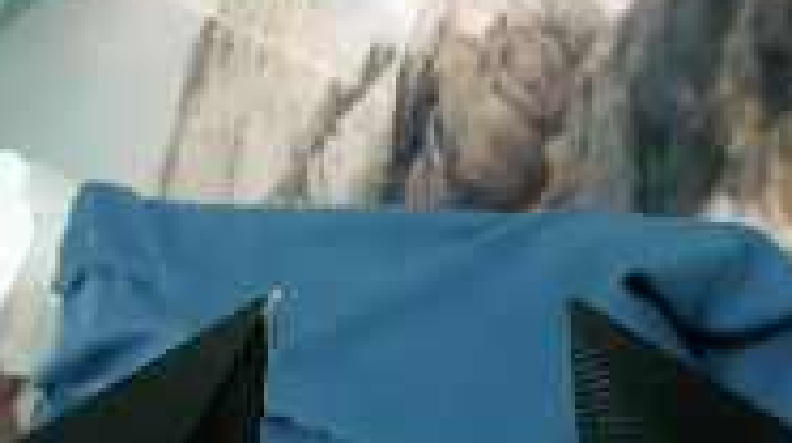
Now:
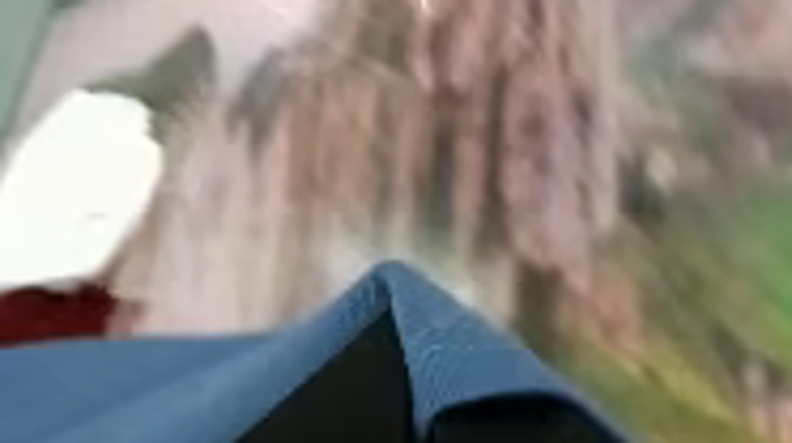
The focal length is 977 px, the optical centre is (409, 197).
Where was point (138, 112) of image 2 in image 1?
[23, 176]
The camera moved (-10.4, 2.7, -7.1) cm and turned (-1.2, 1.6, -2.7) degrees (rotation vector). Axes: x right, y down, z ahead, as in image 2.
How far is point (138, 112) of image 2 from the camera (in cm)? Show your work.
Same point in image 1: (23, 176)
Lens distortion: small
With the camera's turn undone = (23, 176) rotated by (1.2, -1.6, 2.7) degrees = (-7, 136)
Disparity in x = -7 − 138 = -145 px
Pixels from centre = -7 − 409 = -416 px
Depth = (focal length × move right − pixels from centre × move ahead) ÷ disparity = (977 × (-10.4) − (-416) × (-7.1)) ÷ (-145) = (-10160.8 − 2953.6) ÷ (-145) = -13114.4 ÷ (-145) = 90.4 cm
